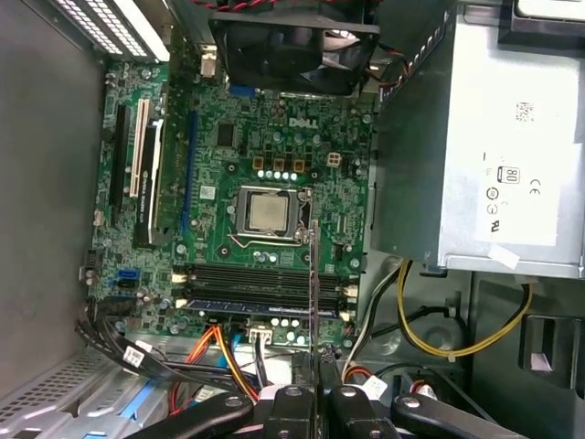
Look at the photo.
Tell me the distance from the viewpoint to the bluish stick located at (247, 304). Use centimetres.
31.7
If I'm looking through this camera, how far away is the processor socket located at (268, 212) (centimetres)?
32.1
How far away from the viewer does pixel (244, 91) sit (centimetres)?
32.5
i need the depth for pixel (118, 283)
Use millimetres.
315
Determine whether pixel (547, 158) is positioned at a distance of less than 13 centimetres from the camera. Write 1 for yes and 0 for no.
0
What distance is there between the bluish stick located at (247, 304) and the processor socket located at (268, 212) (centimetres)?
8.2
